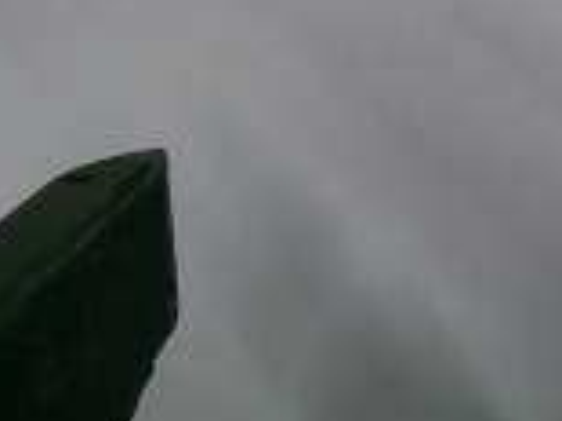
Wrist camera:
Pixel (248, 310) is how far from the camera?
5 in
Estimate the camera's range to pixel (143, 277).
3 in
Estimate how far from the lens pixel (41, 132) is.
6 in
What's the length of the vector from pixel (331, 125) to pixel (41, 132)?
2 in
